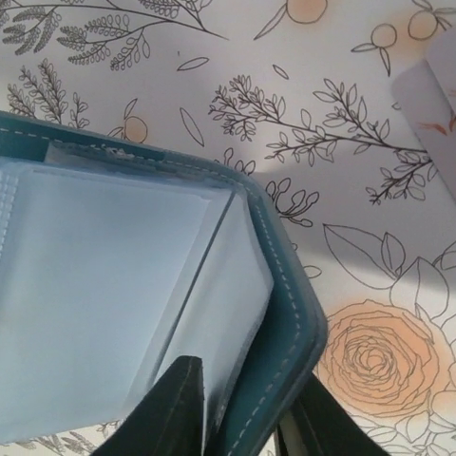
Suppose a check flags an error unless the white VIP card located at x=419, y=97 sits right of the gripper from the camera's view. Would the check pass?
Yes

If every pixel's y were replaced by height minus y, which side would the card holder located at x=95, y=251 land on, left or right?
Left

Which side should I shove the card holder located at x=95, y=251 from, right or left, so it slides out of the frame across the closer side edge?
Right

